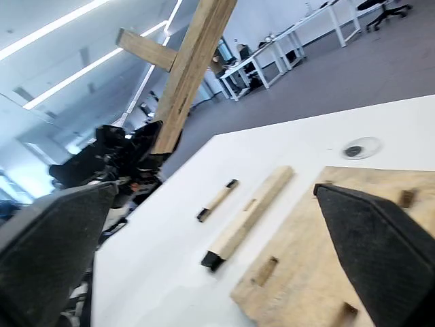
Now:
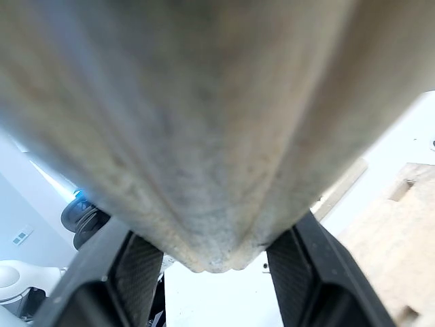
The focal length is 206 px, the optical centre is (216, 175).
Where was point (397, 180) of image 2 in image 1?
[319, 180]
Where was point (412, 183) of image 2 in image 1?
[331, 183]
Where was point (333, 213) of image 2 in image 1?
[266, 218]
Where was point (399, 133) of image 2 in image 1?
[320, 144]
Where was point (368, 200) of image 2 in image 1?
[297, 202]
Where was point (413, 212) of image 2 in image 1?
hidden
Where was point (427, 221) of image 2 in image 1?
hidden
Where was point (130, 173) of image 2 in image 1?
out of view
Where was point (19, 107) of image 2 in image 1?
out of view
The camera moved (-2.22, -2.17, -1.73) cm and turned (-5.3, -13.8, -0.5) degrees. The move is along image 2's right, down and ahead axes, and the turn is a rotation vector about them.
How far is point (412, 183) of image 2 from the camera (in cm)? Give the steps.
Same point in image 1: (331, 183)
Lens distortion: small
Corrected for the turn = (331, 183) rotated by (5.3, 13.8, 0.5) degrees = (408, 165)
Parallax in y = 165 − 183 = -18 px
Pixels from centre = 165 − 175 = -10 px
Depth = (focal length × move down − pixels from centre × move ahead) ÷ parallax = (206 × (-2.17) − (-10) × (-1.73)) ÷ (-18) = (-447.02 − 17.3) ÷ (-18) = -464.32 ÷ (-18) = 25.8 cm
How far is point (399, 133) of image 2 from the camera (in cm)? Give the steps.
Same point in image 1: (320, 144)
Lens distortion: small
Corrected for the turn = (320, 144) rotated by (5.3, 13.8, 0.5) degrees = (396, 118)
Parallax in y = 118 − 133 = -15 px
Pixels from centre = 118 − 175 = -57 px
Depth = (focal length × move down − pixels from centre × move ahead) ÷ parallax = (206 × (-2.17) − (-57) × (-1.73)) ÷ (-15) = (-447.02 − 98.61) ÷ (-15) = -545.63 ÷ (-15) = 36.4 cm
